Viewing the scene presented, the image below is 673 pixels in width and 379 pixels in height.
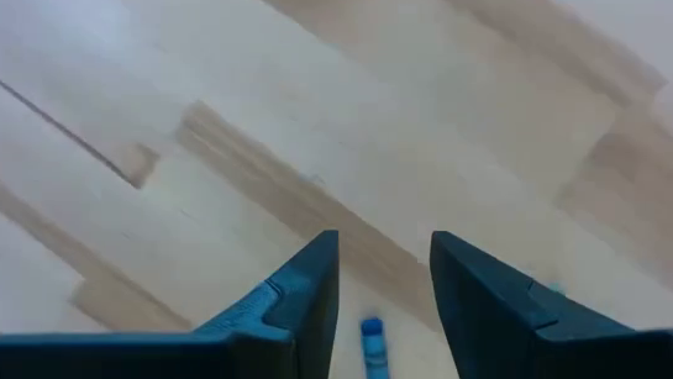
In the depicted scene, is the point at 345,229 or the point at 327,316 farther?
the point at 345,229

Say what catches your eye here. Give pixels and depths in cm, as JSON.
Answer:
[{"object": "blue crayon", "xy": [373, 358], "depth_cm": 14.9}]

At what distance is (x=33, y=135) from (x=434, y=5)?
16.6 cm

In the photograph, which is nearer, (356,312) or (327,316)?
(327,316)

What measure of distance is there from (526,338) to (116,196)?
0.520 ft

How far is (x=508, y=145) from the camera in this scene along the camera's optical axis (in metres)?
0.139

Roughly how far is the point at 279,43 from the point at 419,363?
0.426 feet

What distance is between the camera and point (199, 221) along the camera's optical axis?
0.527 ft

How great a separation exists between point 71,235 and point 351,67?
0.133 m

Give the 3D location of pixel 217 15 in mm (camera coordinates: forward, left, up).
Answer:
(153, 44, 65)

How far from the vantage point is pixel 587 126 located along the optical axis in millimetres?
134

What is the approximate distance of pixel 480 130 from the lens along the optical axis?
0.458 feet

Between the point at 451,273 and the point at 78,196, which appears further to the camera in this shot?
the point at 78,196

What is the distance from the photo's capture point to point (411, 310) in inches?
5.86

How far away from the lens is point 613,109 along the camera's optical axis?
0.132 m

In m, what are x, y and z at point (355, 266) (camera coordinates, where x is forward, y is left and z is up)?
(0.151, -0.007, -0.029)

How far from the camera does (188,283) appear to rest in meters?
0.163

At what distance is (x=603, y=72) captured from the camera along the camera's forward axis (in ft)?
0.431
